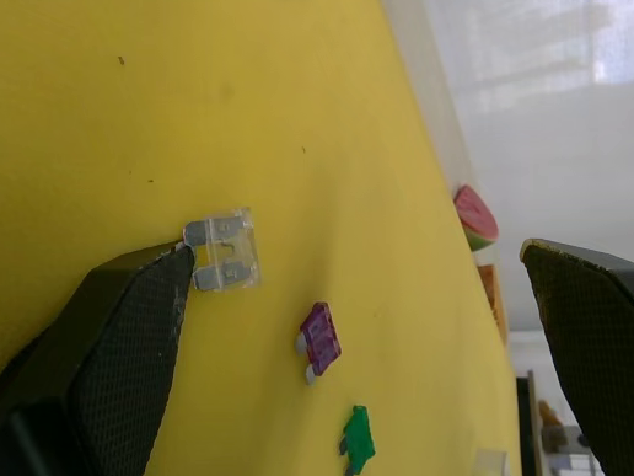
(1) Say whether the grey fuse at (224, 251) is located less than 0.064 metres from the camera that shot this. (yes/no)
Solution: no
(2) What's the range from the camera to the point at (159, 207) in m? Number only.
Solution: 0.095
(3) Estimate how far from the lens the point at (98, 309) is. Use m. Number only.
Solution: 0.064
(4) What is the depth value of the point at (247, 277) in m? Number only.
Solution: 0.106
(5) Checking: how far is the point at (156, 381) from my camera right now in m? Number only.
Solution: 0.076
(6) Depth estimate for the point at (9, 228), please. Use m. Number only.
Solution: 0.068
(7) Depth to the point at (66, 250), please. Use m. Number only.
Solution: 0.076
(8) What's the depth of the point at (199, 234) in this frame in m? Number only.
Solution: 0.101
